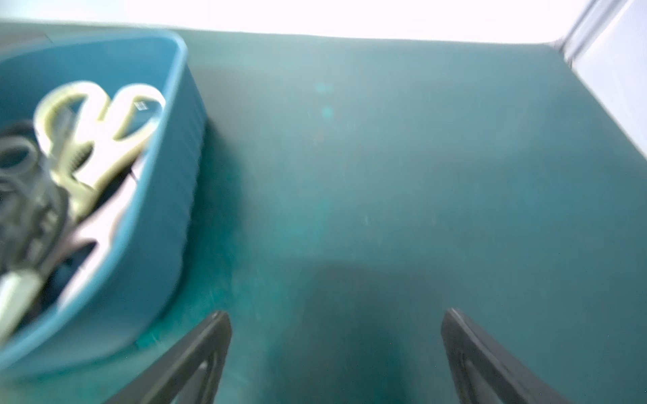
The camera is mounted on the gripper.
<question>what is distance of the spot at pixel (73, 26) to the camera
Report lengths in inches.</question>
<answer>~14.8 inches</answer>
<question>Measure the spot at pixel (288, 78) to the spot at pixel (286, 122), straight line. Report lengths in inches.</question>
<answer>~3.2 inches</answer>
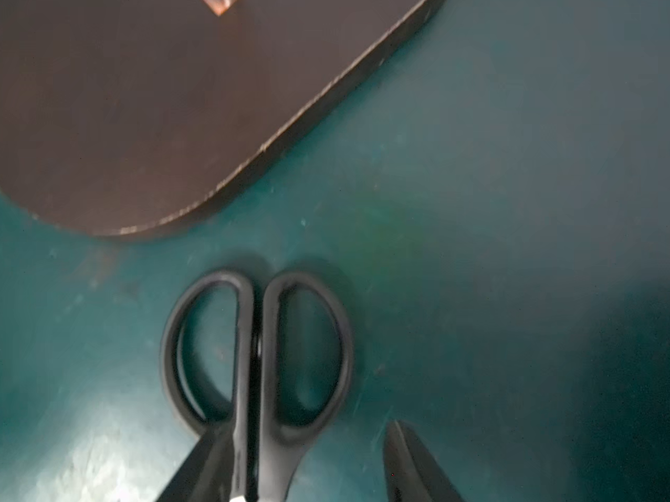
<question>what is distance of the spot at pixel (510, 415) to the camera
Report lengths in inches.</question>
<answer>~5.4 inches</answer>
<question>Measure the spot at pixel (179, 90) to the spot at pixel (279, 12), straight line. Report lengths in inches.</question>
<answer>~1.8 inches</answer>
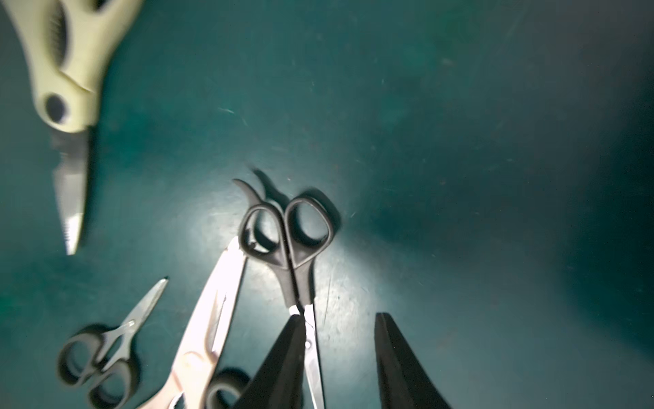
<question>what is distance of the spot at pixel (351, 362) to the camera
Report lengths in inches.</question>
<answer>~5.7 inches</answer>
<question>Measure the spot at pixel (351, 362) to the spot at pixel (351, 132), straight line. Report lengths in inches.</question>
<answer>~5.2 inches</answer>
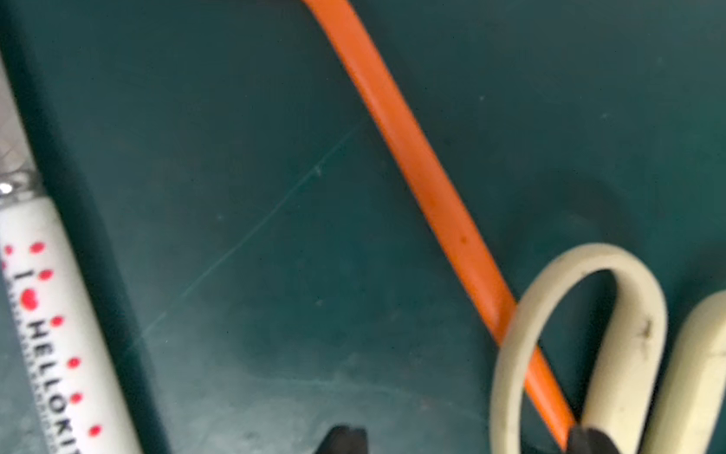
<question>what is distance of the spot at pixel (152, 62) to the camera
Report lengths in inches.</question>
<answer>~5.1 inches</answer>
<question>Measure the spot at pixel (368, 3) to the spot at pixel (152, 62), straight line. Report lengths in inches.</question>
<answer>~1.8 inches</answer>
